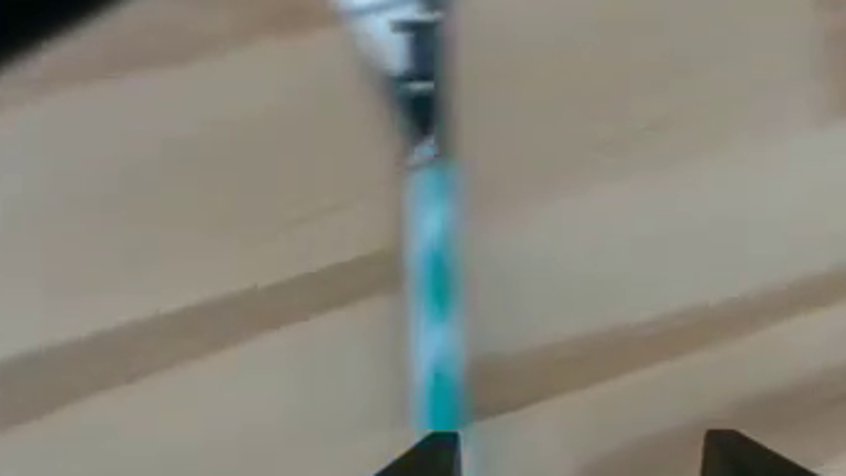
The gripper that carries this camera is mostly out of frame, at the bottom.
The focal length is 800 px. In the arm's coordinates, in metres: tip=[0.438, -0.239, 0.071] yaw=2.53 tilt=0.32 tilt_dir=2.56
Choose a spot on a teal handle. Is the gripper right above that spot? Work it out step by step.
Teal handle: at (435, 322)
Where the gripper would land: (466, 314)
Offset right in the image ≈ -0.007 m
Offset up in the image ≈ -0.001 m
Image right, in the arm's axes = (cos(yaw), sin(yaw)) = (cos(2.53), sin(2.53)) = (-0.819, 0.574)
Image up, in the arm's axes = (-sin(yaw), cos(yaw)) = (-0.574, -0.819)
Move = offset right × image right + offset up × image up = -0.007 × (-0.819, 0.574) + (-0.001) × (-0.574, -0.819) = (0.006, -0.003) m
New position = tip + move = (0.438, -0.239) + (0.006, -0.003) = (0.444, -0.242) m
Distance to move = √(0.006² + (-0.003)²) = 0.007 m
Lined up (within 0.02 m)? 0.007 < 0.02, so yes
